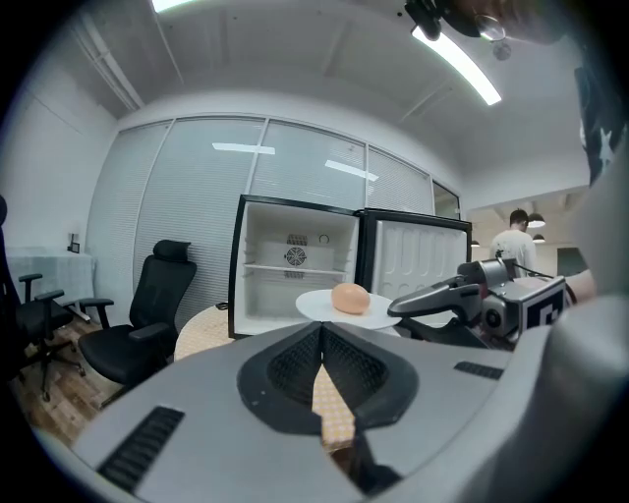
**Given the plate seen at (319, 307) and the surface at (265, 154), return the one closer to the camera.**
The plate seen at (319, 307)

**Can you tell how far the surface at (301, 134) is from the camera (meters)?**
1.280 meters

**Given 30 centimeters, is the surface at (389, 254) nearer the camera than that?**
No

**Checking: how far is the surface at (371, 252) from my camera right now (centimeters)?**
44.1 centimeters

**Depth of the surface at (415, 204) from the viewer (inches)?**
64.0 inches

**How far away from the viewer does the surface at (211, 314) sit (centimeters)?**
56.9 centimeters

